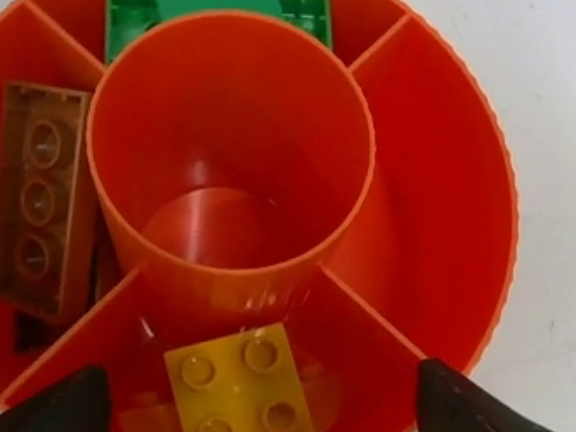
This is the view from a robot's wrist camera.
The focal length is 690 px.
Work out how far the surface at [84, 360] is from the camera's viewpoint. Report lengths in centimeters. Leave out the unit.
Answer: 16.5
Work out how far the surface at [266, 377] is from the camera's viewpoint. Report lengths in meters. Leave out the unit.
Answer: 0.161
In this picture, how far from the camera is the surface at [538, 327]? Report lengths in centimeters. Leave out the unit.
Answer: 26.7
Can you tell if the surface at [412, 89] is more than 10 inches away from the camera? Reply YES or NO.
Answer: NO
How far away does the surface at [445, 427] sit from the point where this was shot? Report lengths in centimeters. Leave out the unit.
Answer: 12.0
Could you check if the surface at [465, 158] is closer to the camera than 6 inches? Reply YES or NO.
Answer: NO
